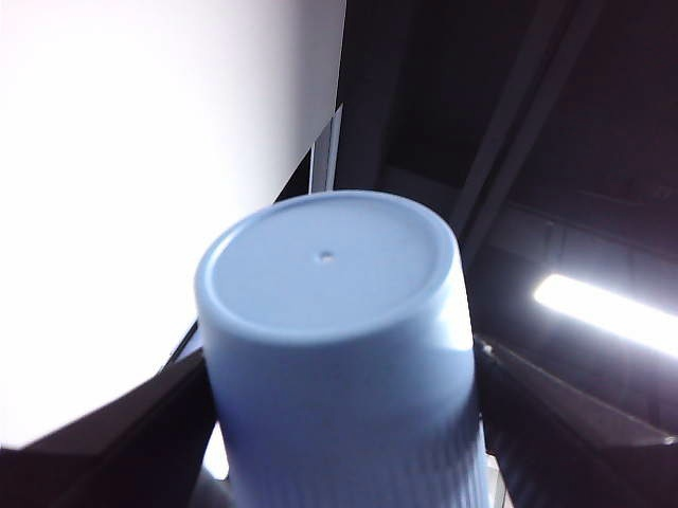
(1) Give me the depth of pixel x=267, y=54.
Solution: 1.342 meters
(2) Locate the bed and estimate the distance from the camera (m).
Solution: Bed not found
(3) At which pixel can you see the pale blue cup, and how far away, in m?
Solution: x=328, y=275, 0.096 meters
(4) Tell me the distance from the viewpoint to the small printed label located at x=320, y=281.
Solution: Not in view
